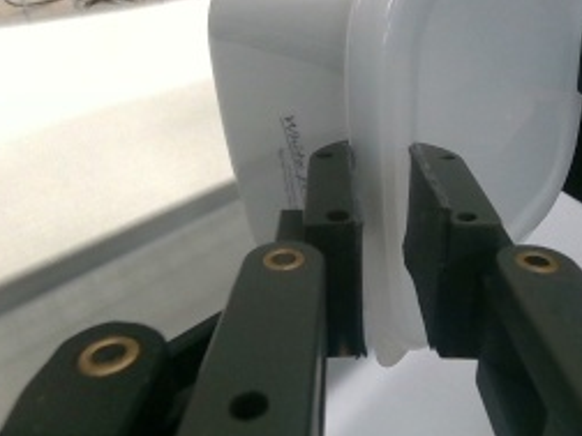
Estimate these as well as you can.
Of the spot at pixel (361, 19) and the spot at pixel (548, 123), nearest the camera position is the spot at pixel (361, 19).
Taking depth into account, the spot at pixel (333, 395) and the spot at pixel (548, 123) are 25.2 cm apart.
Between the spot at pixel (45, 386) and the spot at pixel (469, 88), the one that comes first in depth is the spot at pixel (45, 386).
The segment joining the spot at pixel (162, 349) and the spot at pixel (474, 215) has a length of 5.2 cm.
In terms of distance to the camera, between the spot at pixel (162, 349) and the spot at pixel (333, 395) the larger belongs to the spot at pixel (333, 395).
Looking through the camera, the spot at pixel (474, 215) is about 8.2 cm away.
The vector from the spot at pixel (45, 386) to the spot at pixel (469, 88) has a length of 14.1 cm.
